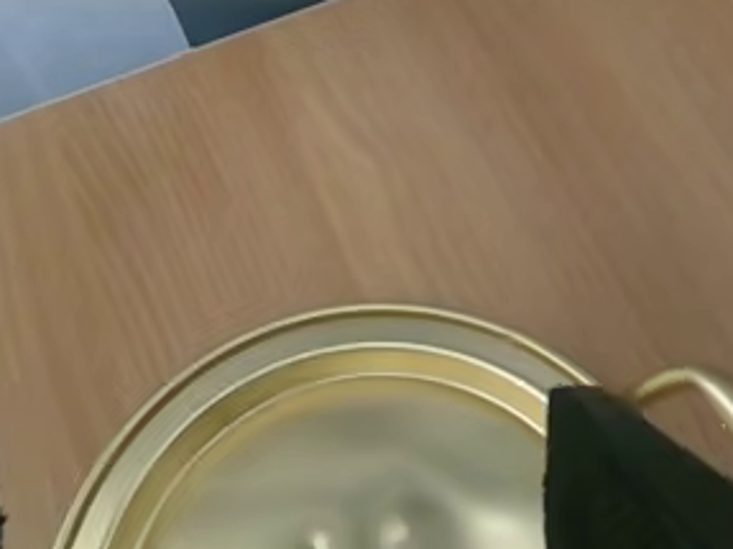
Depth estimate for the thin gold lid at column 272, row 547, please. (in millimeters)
274 mm
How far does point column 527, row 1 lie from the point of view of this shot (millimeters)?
419 mm
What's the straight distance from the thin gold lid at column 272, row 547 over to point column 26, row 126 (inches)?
9.1 in
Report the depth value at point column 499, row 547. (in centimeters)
26.3 cm
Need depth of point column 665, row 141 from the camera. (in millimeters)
382 mm
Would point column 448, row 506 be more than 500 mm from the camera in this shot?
no
